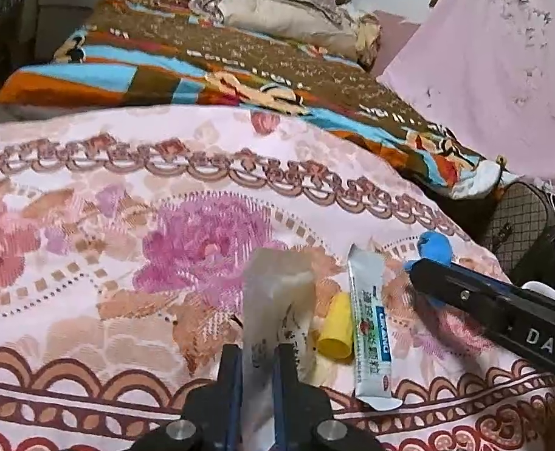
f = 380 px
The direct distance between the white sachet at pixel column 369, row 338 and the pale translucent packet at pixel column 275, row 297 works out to 2.2 inches.
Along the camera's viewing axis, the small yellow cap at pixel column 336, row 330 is 6.1 inches out.
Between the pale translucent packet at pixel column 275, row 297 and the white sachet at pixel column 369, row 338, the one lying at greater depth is the white sachet.
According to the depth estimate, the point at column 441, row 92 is 59.2 inches from the camera.
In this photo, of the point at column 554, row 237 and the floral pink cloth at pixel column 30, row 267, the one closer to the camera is the floral pink cloth at pixel column 30, row 267.
